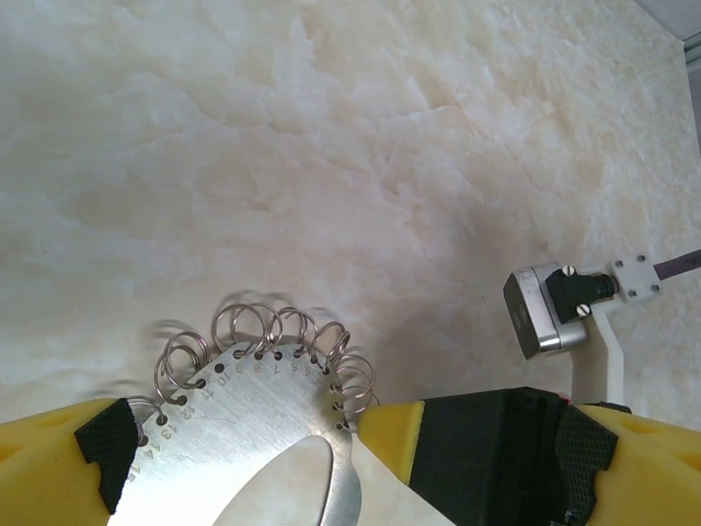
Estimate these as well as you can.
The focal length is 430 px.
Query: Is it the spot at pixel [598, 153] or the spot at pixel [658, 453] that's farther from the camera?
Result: The spot at pixel [598, 153].
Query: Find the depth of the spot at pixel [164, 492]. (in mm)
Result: About 168 mm.
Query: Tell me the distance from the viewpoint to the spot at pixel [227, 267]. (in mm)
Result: About 197 mm.
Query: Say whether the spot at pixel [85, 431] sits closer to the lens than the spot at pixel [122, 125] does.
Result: Yes.
